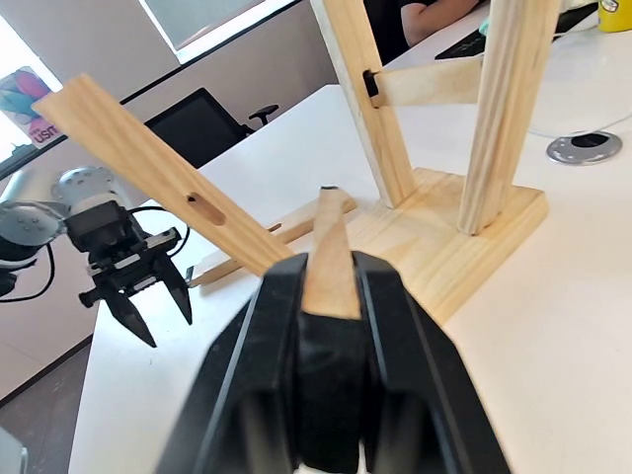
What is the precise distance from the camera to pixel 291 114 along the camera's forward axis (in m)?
0.812

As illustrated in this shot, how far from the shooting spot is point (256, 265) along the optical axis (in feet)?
0.834

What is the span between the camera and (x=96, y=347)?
0.387m

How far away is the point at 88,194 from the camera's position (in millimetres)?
288

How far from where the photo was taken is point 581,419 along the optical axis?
151 millimetres

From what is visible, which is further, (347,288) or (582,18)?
(582,18)

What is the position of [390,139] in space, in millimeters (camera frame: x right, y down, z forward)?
(64, -102, 274)

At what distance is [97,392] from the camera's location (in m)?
0.324

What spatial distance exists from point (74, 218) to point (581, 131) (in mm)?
464

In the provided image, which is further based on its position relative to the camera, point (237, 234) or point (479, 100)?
point (237, 234)

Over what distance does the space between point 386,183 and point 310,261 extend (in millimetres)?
223

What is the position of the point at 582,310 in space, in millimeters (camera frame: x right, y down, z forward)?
(163, 37, 186)

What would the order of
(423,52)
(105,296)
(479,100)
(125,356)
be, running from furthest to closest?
(423,52) > (125,356) > (105,296) > (479,100)

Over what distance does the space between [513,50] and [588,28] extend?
53.5 cm

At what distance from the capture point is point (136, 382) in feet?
1.022

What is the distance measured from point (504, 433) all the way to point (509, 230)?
134 millimetres

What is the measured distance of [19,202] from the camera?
0.886 feet

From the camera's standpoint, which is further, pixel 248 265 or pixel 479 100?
pixel 248 265

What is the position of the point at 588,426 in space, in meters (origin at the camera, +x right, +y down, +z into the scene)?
(0.134, 0.087, 0.147)

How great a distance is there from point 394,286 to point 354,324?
0.015 meters

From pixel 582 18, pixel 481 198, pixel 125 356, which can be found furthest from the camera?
pixel 582 18

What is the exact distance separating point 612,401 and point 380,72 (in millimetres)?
256

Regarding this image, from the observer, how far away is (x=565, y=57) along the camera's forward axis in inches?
16.77
